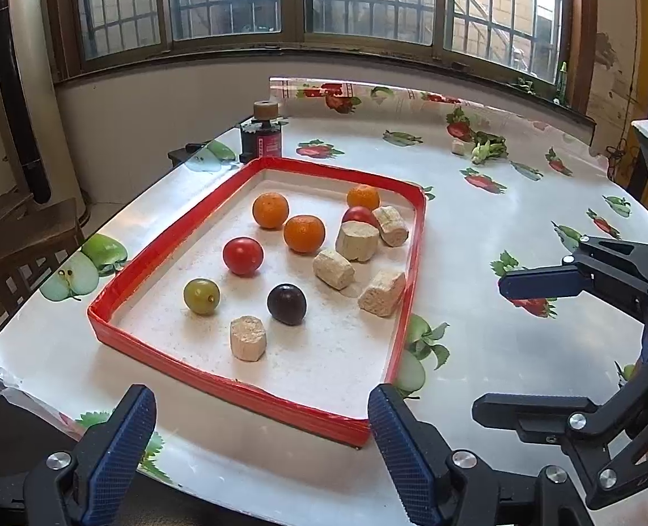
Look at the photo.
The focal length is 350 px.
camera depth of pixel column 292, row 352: 0.227 metres
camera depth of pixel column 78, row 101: 1.461 metres
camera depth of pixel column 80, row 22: 1.306 metres
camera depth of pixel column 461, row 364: 0.233 metres
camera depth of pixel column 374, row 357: 0.231 metres
